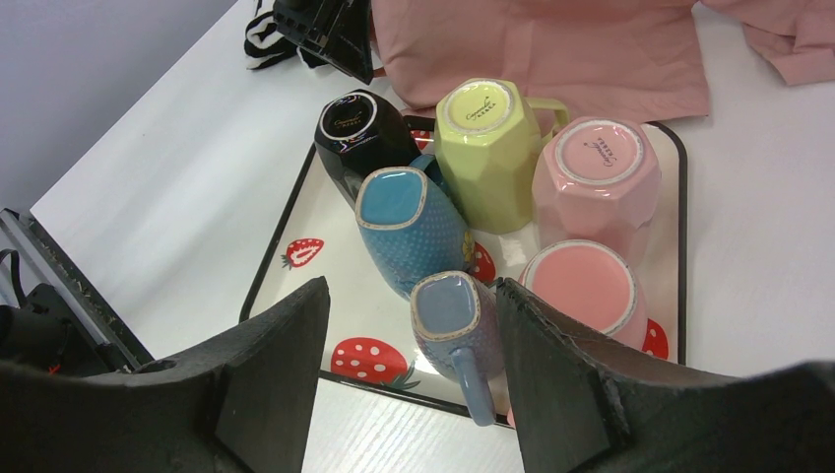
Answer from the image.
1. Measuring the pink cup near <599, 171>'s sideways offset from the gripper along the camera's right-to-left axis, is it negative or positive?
Negative
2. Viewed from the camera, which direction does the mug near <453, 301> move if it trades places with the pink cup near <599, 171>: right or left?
Right
